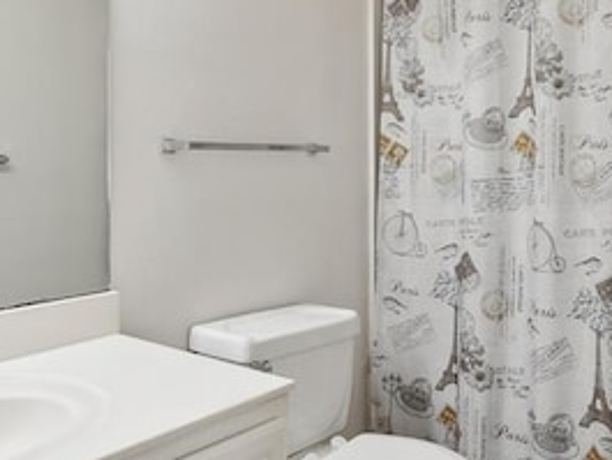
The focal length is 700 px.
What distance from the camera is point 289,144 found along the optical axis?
2108 mm

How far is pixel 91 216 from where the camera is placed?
5.19 feet

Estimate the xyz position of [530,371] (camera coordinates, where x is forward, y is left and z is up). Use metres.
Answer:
(2.19, -0.67, -0.41)

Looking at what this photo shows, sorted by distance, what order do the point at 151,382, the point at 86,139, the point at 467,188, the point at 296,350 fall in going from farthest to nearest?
the point at 467,188, the point at 296,350, the point at 86,139, the point at 151,382

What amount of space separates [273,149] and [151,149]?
1.43 feet

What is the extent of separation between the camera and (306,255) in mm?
2211

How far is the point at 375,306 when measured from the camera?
2492 millimetres

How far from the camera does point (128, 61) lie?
1631mm

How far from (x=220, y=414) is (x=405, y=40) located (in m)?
1.57

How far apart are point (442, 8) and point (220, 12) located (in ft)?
2.59

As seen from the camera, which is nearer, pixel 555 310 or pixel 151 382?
pixel 151 382

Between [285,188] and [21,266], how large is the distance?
87 centimetres

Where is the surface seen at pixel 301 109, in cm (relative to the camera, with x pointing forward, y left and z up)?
(215, 2, 38)

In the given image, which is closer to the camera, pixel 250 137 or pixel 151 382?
pixel 151 382

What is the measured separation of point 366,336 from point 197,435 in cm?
142

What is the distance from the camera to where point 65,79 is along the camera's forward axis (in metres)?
1.50

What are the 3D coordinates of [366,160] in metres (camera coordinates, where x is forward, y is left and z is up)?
(2.46, -0.21, 0.25)

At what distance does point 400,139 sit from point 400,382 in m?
0.82

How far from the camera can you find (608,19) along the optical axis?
76.0 inches

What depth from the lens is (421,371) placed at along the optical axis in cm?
240

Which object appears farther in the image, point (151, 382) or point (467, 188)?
point (467, 188)

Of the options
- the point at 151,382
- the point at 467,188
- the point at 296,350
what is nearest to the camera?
the point at 151,382

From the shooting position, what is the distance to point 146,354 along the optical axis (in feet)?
4.78
